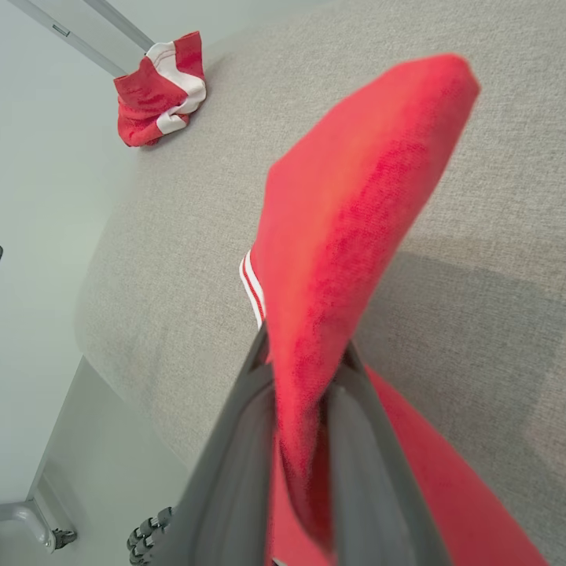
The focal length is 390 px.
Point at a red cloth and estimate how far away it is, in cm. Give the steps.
Position in the image: (159, 93)
Endpoints: (118, 93), (204, 85)
Span in pixels = √((204 - 118)² + (93 - 85)²) = 86 px
Actual span ≈ 9.8 cm
Depth = focal length · actual span / span in pixels = 390 · 9.8 / 86 = 44.4 cm
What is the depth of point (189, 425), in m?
0.337
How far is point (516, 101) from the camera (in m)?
0.219
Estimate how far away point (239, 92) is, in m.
0.412
